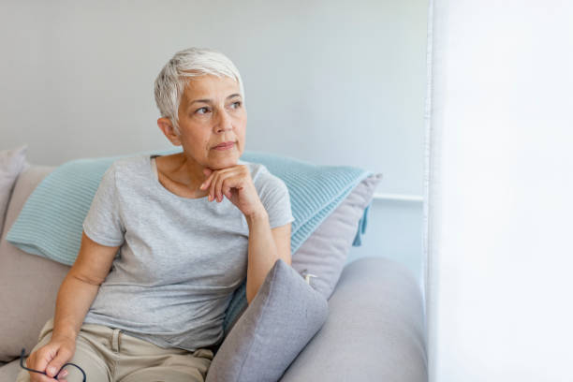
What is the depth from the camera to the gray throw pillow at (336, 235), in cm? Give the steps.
Edge pixels: (381, 174), (324, 297)
Actual size across the line of sight ≈ 37.5 cm
Size in the image = √((381 − 324)² + (297 − 174)²) = 136 px
Focal length ≈ 510 px
Depth = focal length × actual size / size in the image = 510 × 37.5 / 136 = 140.6 cm
